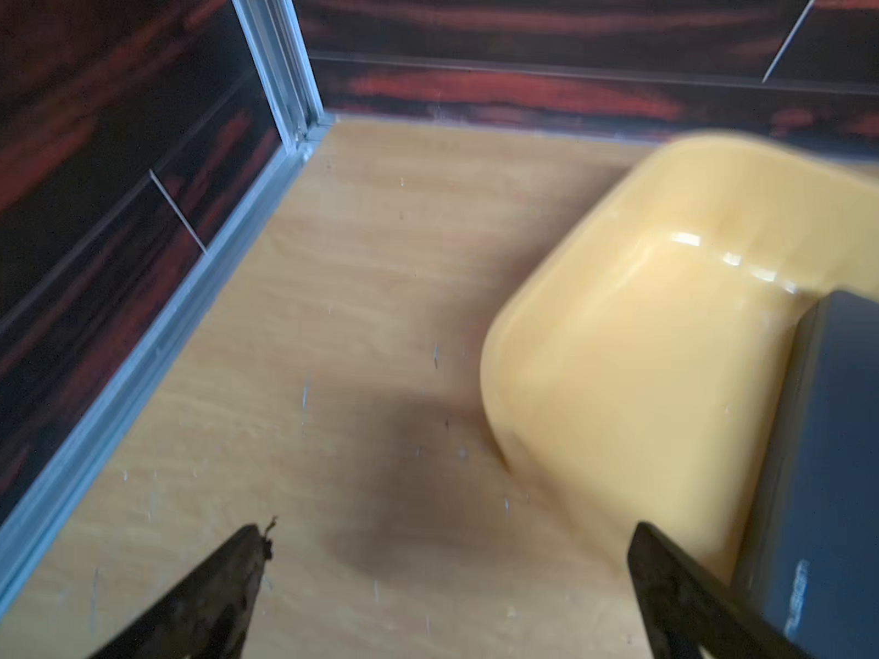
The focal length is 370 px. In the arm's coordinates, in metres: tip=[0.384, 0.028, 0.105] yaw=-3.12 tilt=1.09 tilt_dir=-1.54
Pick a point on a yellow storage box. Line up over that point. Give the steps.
Yellow storage box: at (611, 353)
Spot straight below the gripper: (443, 575)
Offset right in the image ≈ 0.102 m
Offset up in the image ≈ 0.107 m
Image right, in the arm's axes = (cos(yaw), sin(yaw)) = (cos(-3.12), sin(-3.12)) = (-1.000, -0.022)
Image up, in the arm's axes = (-sin(yaw), cos(yaw)) = (0.022, -1.000)
Move = offset right · image right + offset up · image up = 0.102 · (-1.000, -0.022) + 0.107 · (0.022, -1.000) = (-0.100, -0.109) m
New position = tip + move = (0.384, 0.028) + (-0.100, -0.109) = (0.284, -0.081) m
Length of the move = √((-0.100)² + (-0.109)²) = 0.148 m
Already lined up (within 0.02 m)? 0.148 ≥ 0.02, so no
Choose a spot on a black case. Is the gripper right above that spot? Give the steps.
Black case: at (856, 456)
Spot straight below the gripper: (443, 575)
Offset right in the image ≈ 0.190 m
Offset up in the image ≈ 0.041 m
Image right, in the arm's axes = (cos(yaw), sin(yaw)) = (cos(-3.12), sin(-3.12)) = (-1.000, -0.022)
Image up, in the arm's axes = (-sin(yaw), cos(yaw)) = (0.022, -1.000)
Move = offset right · image right + offset up · image up = 0.190 · (-1.000, -0.022) + 0.041 · (0.022, -1.000) = (-0.189, -0.045) m
New position = tip + move = (0.384, 0.028) + (-0.189, -0.045) = (0.195, -0.017) m
Length of the move = √((-0.189)² + (-0.045)²) = 0.194 m
Lined up (within 0.02 m)? 0.194 ≥ 0.02, so no
